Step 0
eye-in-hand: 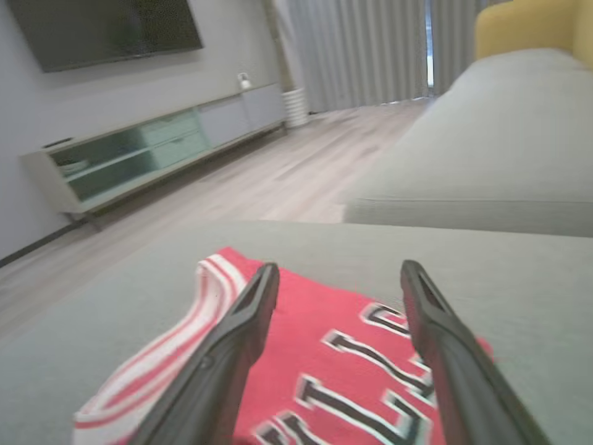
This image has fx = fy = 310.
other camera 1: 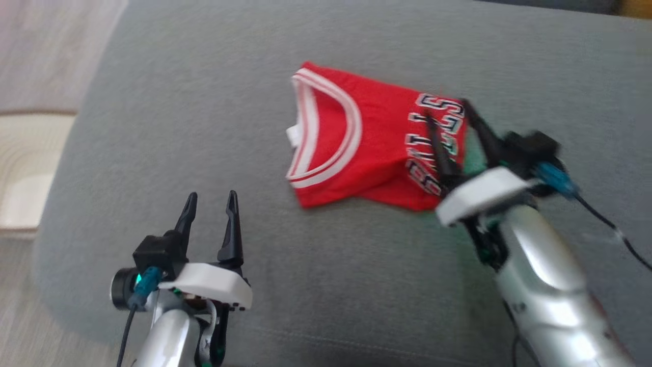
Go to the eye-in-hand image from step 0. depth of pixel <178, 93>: 2.7 meters.
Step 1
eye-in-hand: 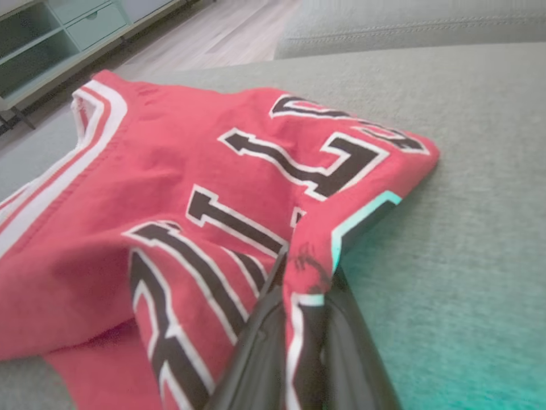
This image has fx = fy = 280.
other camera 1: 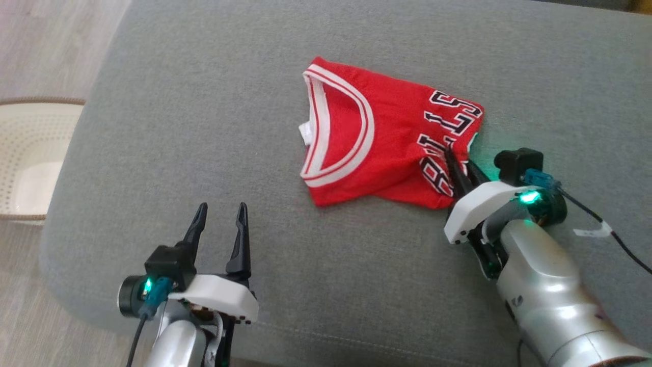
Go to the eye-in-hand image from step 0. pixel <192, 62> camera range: 2.7 meters.
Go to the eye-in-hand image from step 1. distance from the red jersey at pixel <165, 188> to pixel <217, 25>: 2.4 meters.
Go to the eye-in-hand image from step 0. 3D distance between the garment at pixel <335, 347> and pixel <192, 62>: 3.1 meters.
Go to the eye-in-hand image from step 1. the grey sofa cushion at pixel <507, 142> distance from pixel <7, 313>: 0.2 meters.
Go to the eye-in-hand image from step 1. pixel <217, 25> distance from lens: 2.1 meters.
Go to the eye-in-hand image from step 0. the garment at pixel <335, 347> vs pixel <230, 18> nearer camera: The garment at pixel <335, 347>.
